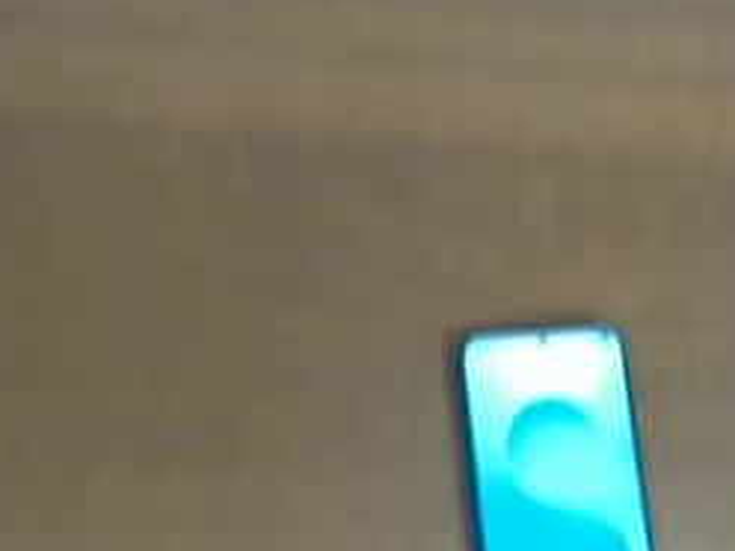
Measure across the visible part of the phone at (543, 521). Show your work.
Physical size ~ 7.6 cm
Endpoints: (475, 530), (646, 510)
Size in the image = sqrt((646 - 475)**2 + (530 - 510)**2) = 172 px
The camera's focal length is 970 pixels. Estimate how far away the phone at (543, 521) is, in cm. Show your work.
Distance = focal length * physical size / size in the image = 970 * 7.6 / 172 = 42.9 cm
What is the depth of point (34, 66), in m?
0.414
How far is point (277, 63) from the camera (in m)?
0.437
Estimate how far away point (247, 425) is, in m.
0.399
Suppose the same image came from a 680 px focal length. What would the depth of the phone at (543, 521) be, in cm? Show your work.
Distance = focal length * physical size / size in the image = 680 * 7.6 / 172 = 30.0 cm
